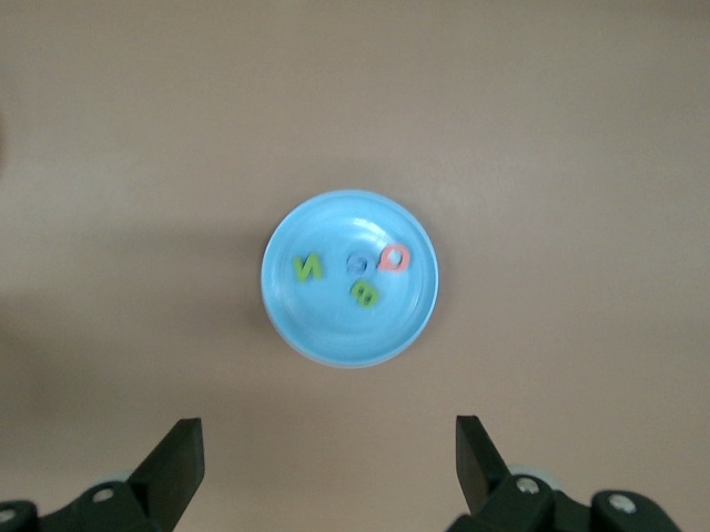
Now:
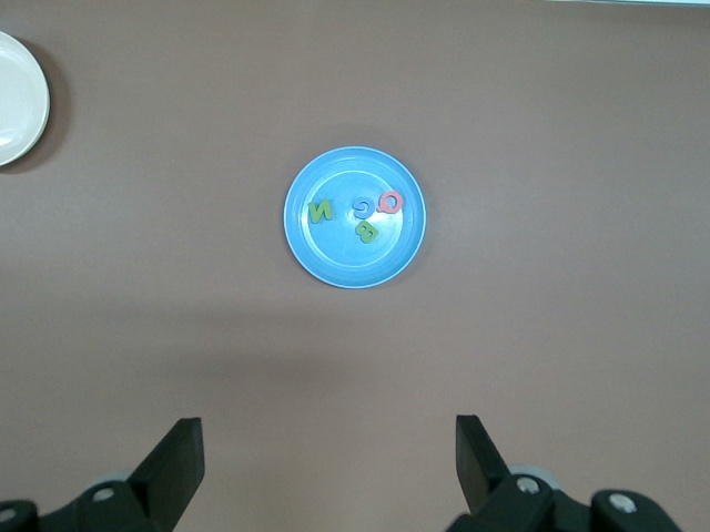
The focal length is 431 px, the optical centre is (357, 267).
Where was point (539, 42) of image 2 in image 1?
[591, 48]
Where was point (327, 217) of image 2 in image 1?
[316, 277]
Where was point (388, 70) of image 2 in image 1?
[392, 88]
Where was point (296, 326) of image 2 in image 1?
[281, 403]
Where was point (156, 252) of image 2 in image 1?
[113, 315]
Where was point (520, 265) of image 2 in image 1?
[555, 334]
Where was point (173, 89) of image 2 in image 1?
[123, 115]
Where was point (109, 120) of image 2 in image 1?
[46, 154]
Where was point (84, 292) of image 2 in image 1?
[31, 360]
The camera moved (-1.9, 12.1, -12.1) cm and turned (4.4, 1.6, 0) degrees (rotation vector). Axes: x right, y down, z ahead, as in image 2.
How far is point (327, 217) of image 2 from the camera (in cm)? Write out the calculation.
Same point in image 1: (316, 277)
Lens distortion: small
Without the rotation = (316, 277) rotated by (-4.4, -1.6, 0) degrees = (304, 310)
Shift in y = 310 - 217 = 93 px
Pixels from centre = 310 - 267 = 43 px
Depth = (focal length · move down - pixels from centre · move ahead) / shift = (431 · 12.1 - 43 · (-12.1)) / 93 = (5215.1 - (-520.3)) / 93 = 5735.4 / 93 = 61.7 cm
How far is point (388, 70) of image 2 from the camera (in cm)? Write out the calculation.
Same point in image 1: (392, 88)
Lens distortion: small
Without the rotation = (392, 88) rotated by (-4.4, -1.6, 0) degrees = (379, 126)
Shift in y = 126 - 70 = 56 px
Pixels from centre = 126 - 267 = -141 px
Depth = (focal length · move down - pixels from centre · move ahead) / shift = (431 · 12.1 - (-141) · (-12.1)) / 56 = (5215.1 - 1706.1) / 56 = 3509 / 56 = 62.7 cm
